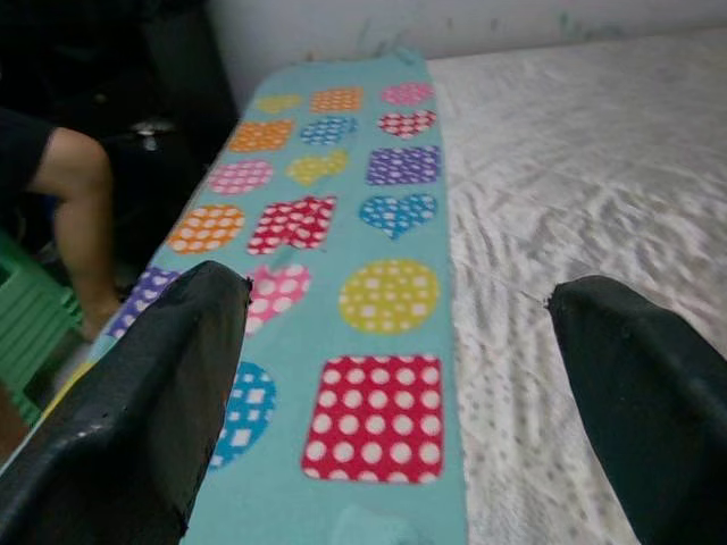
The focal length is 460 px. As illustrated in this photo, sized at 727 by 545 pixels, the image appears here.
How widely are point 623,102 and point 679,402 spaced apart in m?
1.047

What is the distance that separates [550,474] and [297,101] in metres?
0.989

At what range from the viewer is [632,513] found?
3.00 inches

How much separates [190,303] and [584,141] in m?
0.898

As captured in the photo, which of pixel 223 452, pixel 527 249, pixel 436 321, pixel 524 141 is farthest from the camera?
pixel 524 141

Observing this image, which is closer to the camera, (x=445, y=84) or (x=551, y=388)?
(x=551, y=388)

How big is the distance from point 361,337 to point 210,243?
32.8cm

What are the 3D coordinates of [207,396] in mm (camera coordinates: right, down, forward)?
(-26, 22, 77)

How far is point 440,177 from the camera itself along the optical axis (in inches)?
31.44

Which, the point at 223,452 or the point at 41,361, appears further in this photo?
the point at 41,361

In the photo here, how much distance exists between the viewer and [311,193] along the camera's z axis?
0.812m

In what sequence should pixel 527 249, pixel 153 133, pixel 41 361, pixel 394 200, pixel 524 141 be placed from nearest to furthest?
1. pixel 527 249
2. pixel 394 200
3. pixel 524 141
4. pixel 41 361
5. pixel 153 133

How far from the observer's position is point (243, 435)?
468 mm

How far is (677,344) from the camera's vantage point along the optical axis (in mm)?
68

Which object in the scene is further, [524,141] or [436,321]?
[524,141]

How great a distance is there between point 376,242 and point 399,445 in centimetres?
32.0

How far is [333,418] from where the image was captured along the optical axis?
47.0 cm

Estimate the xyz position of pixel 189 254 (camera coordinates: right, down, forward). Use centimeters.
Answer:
(-27.0, -2.0, 71.9)

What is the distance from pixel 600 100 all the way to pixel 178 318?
107.7 cm

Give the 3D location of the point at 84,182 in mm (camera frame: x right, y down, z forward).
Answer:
(-552, -171, 916)

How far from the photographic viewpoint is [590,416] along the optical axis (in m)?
0.089

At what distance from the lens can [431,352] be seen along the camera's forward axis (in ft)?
1.693

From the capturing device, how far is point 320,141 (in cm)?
96.0
